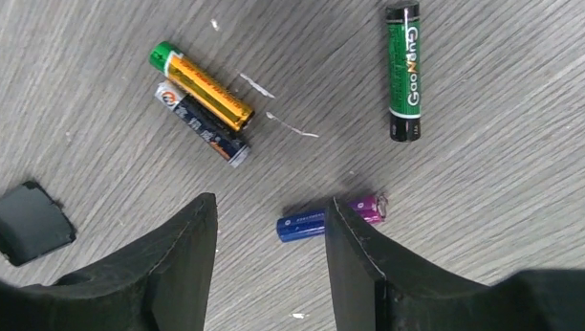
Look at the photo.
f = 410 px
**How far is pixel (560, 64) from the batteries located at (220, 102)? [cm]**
10.9

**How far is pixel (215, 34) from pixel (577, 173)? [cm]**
13.1

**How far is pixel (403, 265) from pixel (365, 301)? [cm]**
1.1

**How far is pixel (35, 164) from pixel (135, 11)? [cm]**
10.3

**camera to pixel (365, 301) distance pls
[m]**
0.086

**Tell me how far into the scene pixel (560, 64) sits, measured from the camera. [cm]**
12.4

